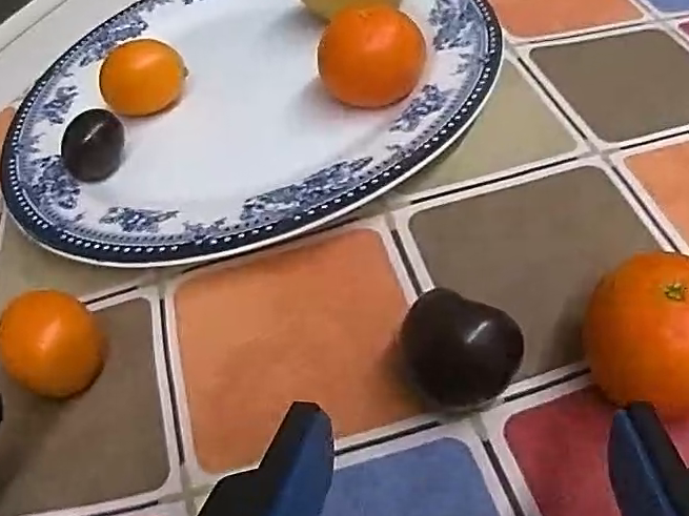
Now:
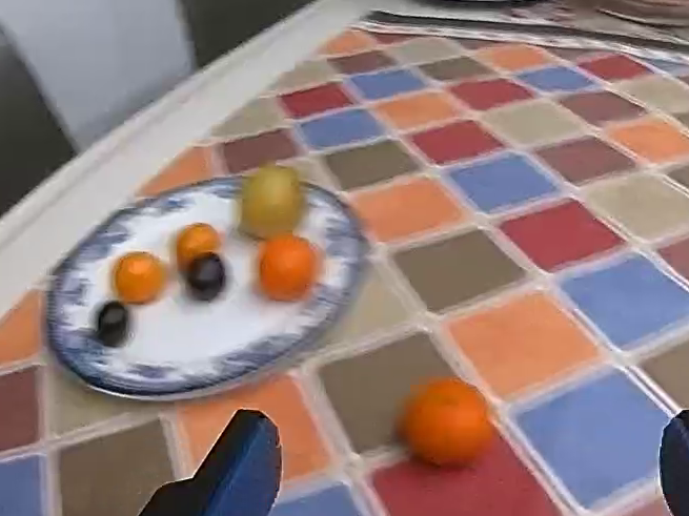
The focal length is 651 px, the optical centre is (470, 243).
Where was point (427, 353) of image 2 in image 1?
[601, 200]
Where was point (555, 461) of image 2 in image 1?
out of view
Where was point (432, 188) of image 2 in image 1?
out of view
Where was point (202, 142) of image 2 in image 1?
out of view
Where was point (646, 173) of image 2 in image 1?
out of view
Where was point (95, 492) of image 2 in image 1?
[30, 422]
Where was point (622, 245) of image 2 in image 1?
out of view
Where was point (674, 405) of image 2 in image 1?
out of view
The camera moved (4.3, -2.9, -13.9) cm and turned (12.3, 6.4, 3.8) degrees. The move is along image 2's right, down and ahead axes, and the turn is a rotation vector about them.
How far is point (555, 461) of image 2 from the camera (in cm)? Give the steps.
Match in image 1: out of view, so can't triangulate
Depth by eye ≈ 28.7 cm
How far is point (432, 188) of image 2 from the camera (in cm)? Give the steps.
Match in image 1: out of view, so can't triangulate
Depth by eye ≈ 47.6 cm
